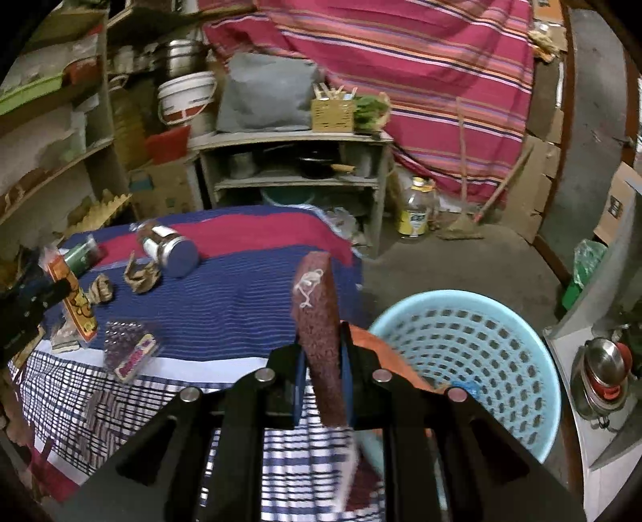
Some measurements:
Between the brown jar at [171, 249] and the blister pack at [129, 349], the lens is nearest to the blister pack.
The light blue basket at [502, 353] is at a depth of 253 millimeters.
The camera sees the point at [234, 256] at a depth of 345 millimeters.
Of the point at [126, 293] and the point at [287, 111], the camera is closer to the point at [126, 293].
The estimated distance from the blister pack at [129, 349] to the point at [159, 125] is 1210 millimeters.
